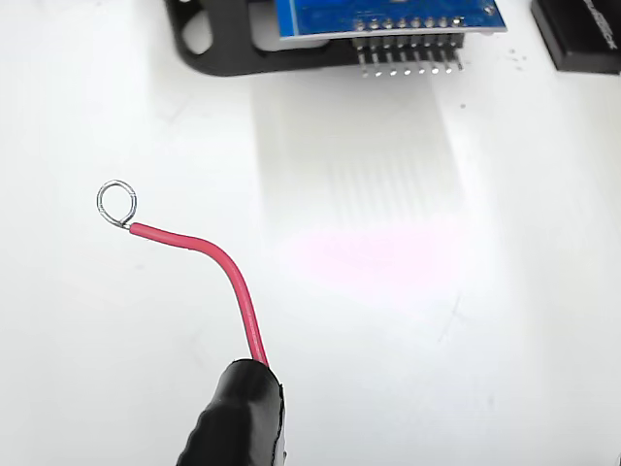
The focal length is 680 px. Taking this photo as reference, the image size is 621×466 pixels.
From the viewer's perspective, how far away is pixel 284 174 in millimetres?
293

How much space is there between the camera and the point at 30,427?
23.9cm

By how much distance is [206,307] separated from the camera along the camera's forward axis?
26.5 centimetres

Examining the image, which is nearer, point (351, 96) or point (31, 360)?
point (31, 360)

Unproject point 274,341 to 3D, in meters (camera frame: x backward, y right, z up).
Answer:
(-0.259, -0.021, -0.041)

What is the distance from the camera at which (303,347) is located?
25.8 cm

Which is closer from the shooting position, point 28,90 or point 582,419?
point 582,419

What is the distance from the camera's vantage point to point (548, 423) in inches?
9.60

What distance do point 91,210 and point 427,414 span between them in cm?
16.9

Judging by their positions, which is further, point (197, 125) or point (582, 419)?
point (197, 125)

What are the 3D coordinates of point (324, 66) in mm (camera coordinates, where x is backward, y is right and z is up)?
(-320, -2, 83)

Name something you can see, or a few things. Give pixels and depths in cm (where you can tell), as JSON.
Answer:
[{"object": "glossy black sleeve", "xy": [238, 418]}, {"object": "tiny silver ring terminal", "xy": [117, 203]}, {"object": "black plastic holder", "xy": [209, 44], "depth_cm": 31.9}]

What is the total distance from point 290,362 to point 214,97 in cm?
13.4

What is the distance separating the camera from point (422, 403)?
0.248 meters

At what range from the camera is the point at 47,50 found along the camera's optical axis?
0.328 m

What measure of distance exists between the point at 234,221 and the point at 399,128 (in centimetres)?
8.7

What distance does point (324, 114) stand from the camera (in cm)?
30.8

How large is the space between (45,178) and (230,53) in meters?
0.108
